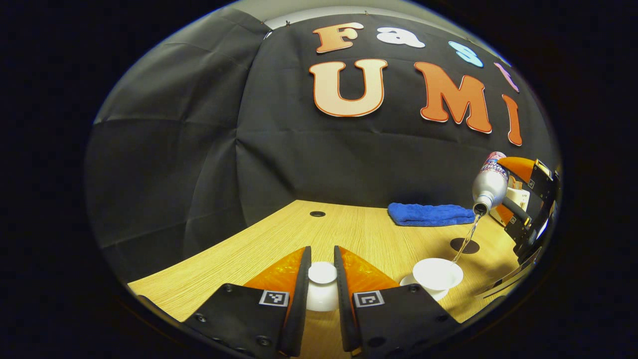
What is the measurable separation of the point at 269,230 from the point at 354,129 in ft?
1.62

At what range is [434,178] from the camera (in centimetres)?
51.6

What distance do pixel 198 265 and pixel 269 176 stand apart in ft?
1.75

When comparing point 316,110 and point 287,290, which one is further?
point 316,110

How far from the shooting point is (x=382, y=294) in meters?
0.06

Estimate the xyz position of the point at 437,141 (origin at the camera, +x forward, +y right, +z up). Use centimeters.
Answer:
(46.8, 45.1, 18.4)

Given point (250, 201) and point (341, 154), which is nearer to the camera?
point (341, 154)

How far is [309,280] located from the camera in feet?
0.31

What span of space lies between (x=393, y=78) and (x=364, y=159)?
415 millimetres

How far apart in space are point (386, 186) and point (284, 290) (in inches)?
23.69

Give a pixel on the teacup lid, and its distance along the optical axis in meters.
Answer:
[322,286], 0.089 meters

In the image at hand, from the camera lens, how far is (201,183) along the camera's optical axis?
18.46 inches

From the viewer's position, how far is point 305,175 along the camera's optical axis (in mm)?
675

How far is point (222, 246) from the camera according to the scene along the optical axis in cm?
27.8

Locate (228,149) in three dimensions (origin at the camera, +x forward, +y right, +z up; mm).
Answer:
(574, -380, 161)

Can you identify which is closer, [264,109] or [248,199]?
[264,109]

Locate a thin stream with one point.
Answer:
[466,242]

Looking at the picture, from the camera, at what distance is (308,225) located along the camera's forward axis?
0.47 meters

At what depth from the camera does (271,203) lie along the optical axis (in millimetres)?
707
